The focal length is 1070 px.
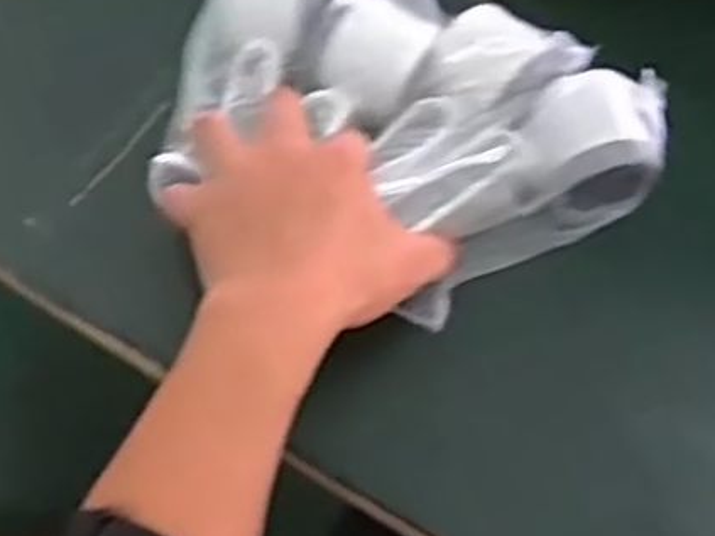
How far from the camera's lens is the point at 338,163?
1.628 ft

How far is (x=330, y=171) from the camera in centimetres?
49.1

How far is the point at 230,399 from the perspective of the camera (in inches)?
16.25

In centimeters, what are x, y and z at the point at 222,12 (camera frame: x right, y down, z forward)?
(-6.7, -12.7, 57.0)

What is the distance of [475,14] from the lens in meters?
0.559

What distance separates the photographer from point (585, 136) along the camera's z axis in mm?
525

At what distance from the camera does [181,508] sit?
0.397 metres

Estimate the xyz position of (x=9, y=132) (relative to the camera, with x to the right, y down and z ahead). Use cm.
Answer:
(-21.8, -8.2, 70.8)

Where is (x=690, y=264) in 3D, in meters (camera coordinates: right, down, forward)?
(0.179, -0.001, 0.562)

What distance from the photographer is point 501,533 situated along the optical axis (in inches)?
21.64

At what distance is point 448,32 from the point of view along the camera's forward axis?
1.827 feet

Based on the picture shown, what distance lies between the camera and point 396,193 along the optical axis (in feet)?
1.676
